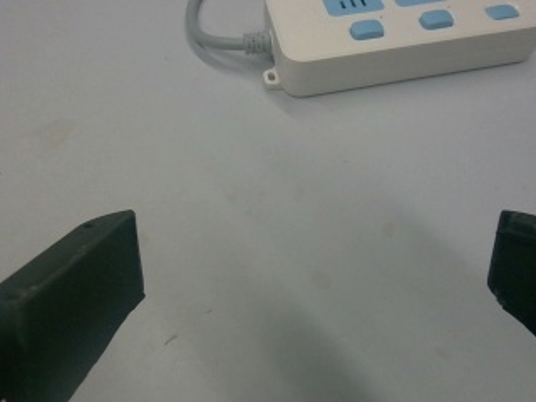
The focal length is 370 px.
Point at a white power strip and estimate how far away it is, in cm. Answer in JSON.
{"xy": [350, 44], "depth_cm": 19.9}
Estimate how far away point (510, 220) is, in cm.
8.4
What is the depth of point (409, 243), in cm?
17.7
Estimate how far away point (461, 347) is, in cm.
15.5
